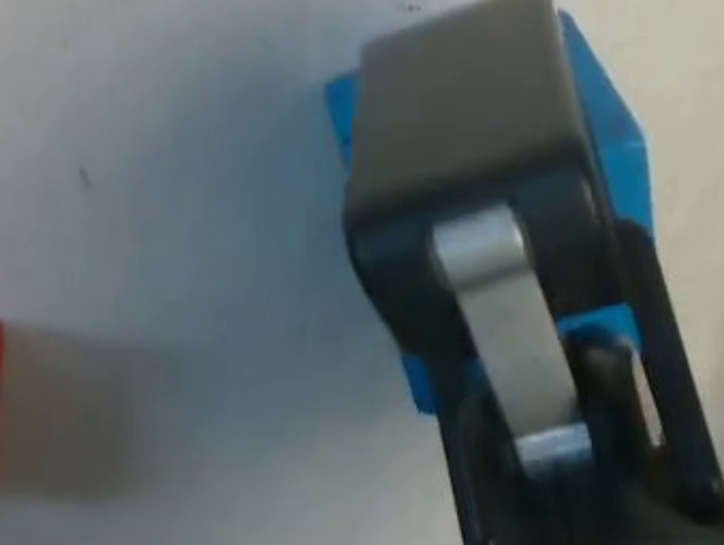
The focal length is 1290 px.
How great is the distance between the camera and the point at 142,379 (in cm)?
29.5

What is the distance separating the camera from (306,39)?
25.4 cm

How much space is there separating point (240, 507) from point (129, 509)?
27 mm

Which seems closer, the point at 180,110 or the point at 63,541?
the point at 180,110

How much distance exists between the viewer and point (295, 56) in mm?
256

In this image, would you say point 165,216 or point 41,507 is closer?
point 165,216

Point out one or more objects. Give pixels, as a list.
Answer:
- blue cube (611,133)

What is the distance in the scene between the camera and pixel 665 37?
10.47 inches

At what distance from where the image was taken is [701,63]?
27.1 cm

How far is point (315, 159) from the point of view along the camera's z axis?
269 millimetres

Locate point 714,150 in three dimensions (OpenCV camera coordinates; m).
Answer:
(0.076, -0.026, 0.284)

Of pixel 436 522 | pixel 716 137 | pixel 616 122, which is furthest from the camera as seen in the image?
pixel 436 522

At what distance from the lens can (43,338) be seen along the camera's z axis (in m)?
0.28

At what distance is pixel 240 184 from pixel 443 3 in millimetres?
55

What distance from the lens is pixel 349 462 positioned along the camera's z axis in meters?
0.32

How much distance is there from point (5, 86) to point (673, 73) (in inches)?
5.23

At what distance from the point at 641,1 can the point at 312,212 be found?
0.08 meters

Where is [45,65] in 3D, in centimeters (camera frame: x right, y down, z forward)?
(-5.9, -3.8, 24.9)
